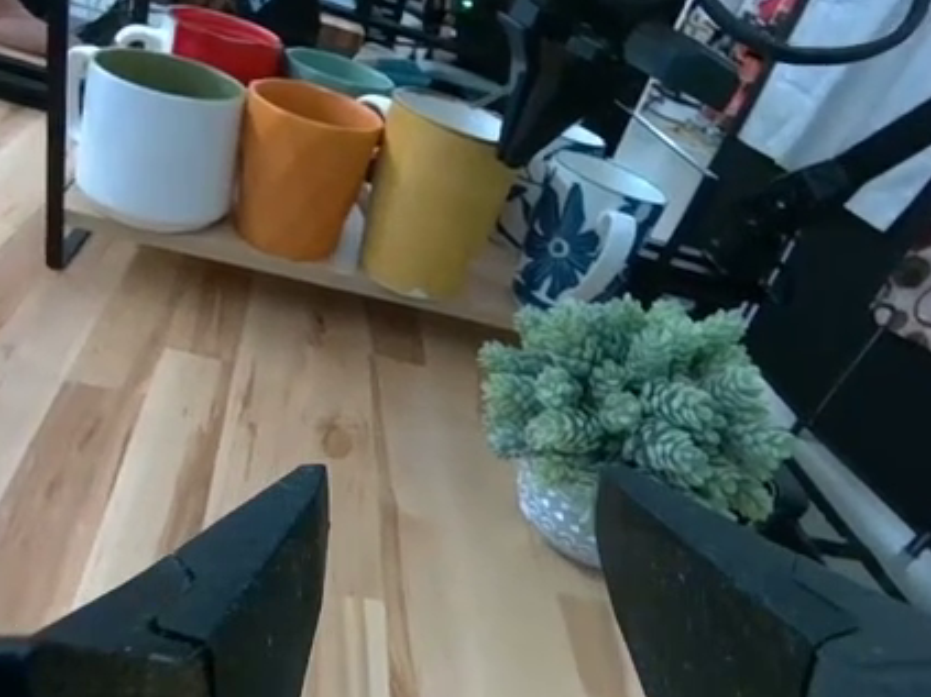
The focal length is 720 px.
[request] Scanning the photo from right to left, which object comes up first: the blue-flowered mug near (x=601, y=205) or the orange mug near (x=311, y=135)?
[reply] the blue-flowered mug
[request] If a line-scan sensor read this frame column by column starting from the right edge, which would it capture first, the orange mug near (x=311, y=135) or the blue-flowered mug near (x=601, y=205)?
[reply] the blue-flowered mug
